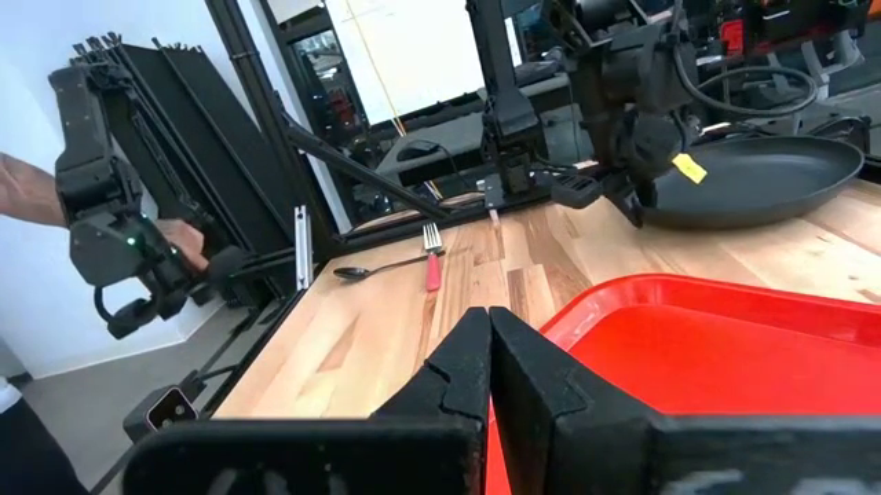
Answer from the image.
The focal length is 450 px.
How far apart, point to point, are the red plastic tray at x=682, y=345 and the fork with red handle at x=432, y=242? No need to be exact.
About 43 cm apart.
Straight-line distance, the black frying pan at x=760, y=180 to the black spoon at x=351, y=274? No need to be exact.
They're about 57 cm apart.
